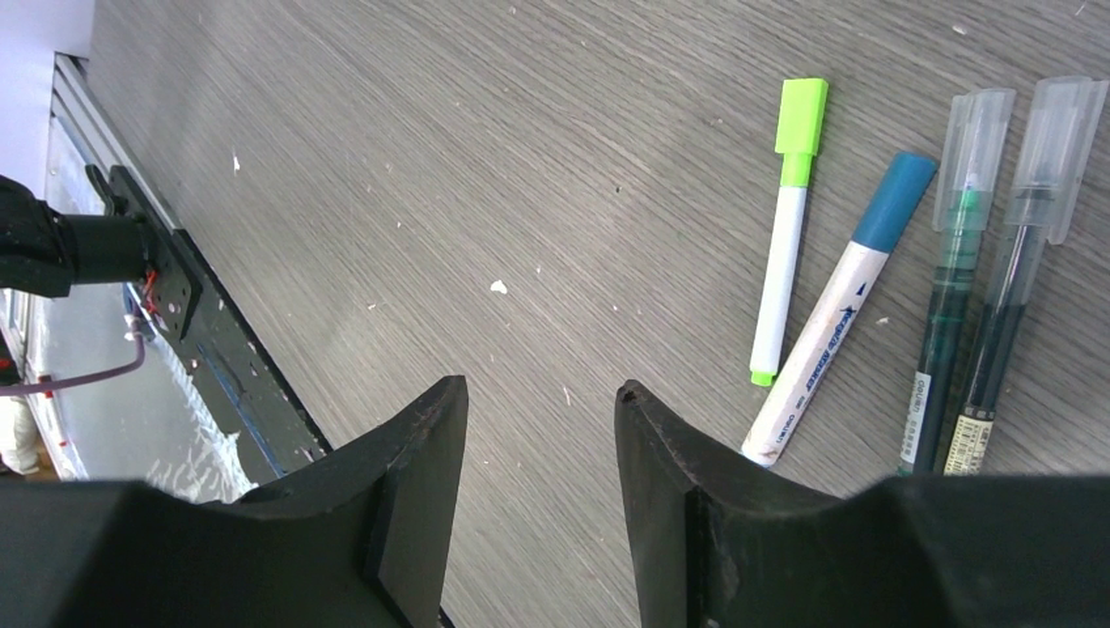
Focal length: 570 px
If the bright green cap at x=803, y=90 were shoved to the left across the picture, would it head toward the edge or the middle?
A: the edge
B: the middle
B
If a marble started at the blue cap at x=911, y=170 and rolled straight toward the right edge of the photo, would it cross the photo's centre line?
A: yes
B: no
B
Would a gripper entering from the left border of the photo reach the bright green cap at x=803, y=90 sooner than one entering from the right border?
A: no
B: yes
A
